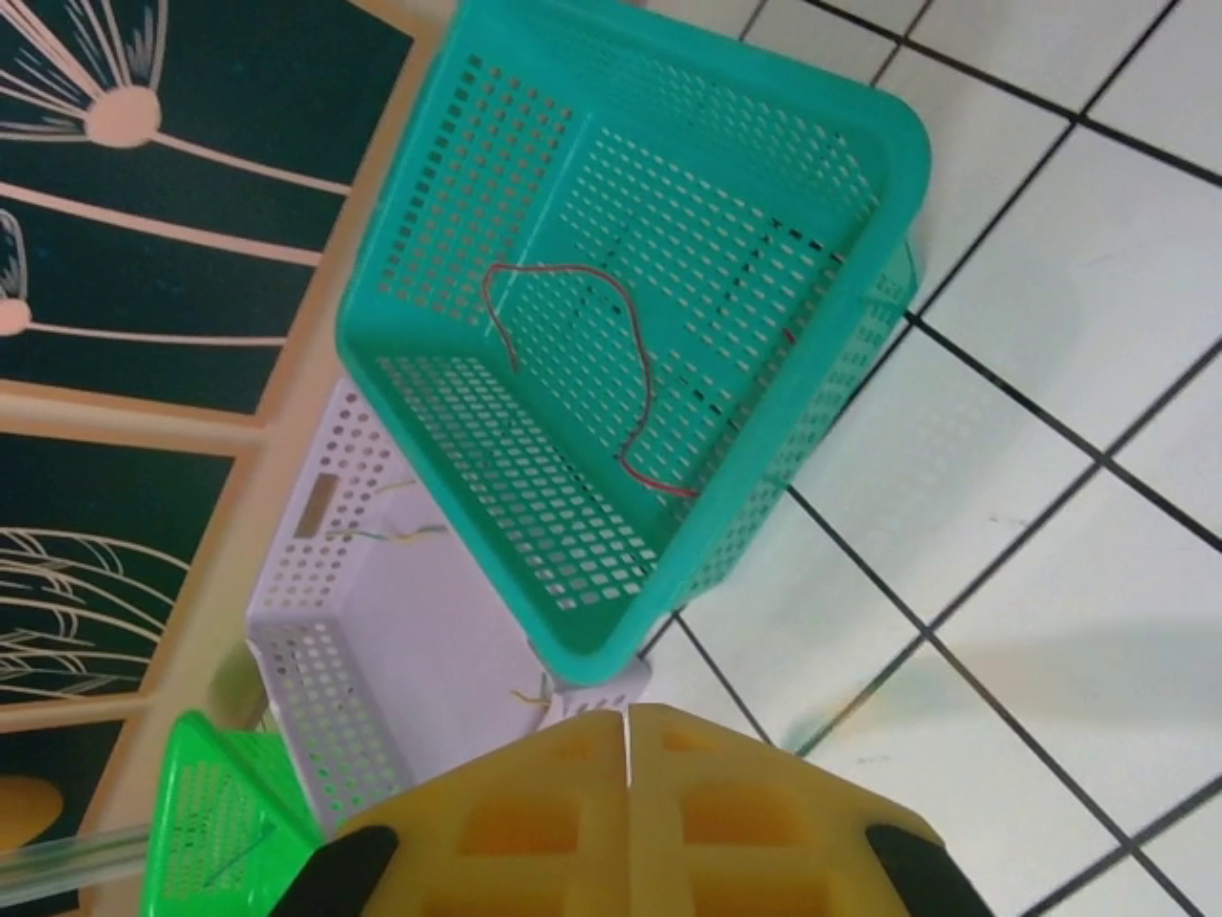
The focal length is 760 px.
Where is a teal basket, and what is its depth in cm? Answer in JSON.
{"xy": [739, 182], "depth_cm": 41.8}
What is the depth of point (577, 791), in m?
0.07
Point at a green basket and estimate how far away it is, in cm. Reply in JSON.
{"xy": [235, 831], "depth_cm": 74.3}
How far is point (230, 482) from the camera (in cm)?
63.1
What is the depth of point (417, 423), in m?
0.46
